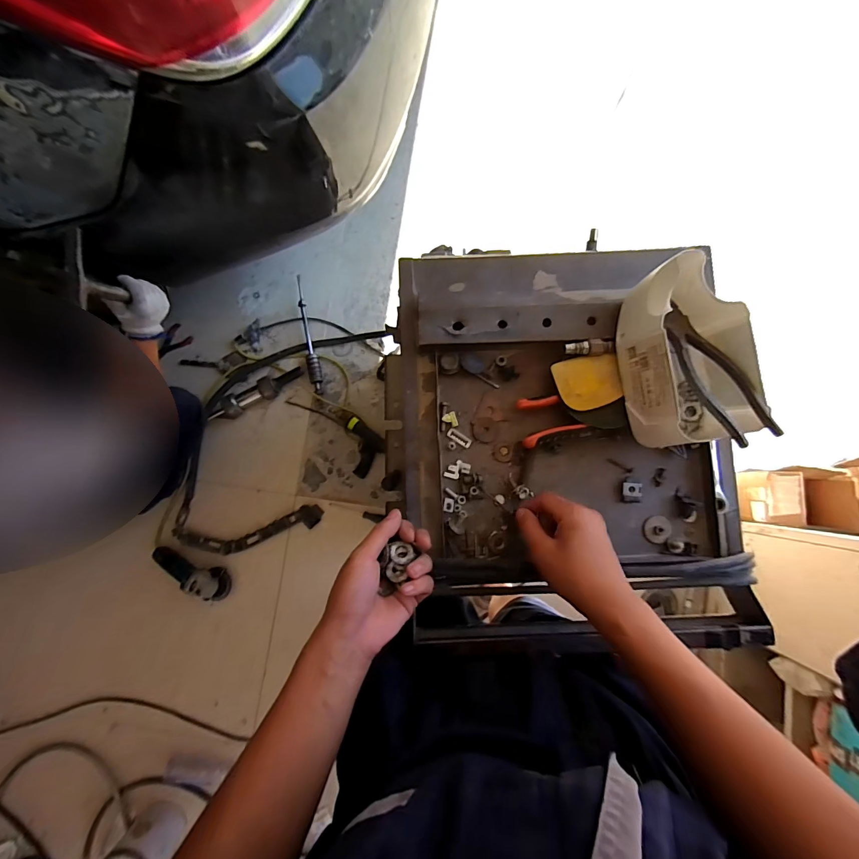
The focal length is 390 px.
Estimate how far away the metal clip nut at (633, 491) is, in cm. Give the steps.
Edge pixels: (631, 477), (631, 503)
True size ~ 2.9 cm
Apparent size = 503 - 477 = 26 px
Distance from the camera = focal length * true size / apparent size = 390 * 2.9 / 26 = 43.5 cm
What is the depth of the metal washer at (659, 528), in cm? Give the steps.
Edge pixels: (642, 530), (672, 530)
True size ~ 3.4 cm
Apparent size = 672 - 642 = 30 px
Distance from the camera = focal length * true size / apparent size = 390 * 3.4 / 30 = 44.2 cm
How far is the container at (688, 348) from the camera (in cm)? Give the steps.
Edge pixels: (686, 249), (740, 445)
True size ~ 20.5 cm
Apparent size = sqrt((740 - 686)**2 + (445 - 249)**2) = 203 px
Distance from the camera = focal length * true size / apparent size = 390 * 20.5 / 203 = 39.4 cm
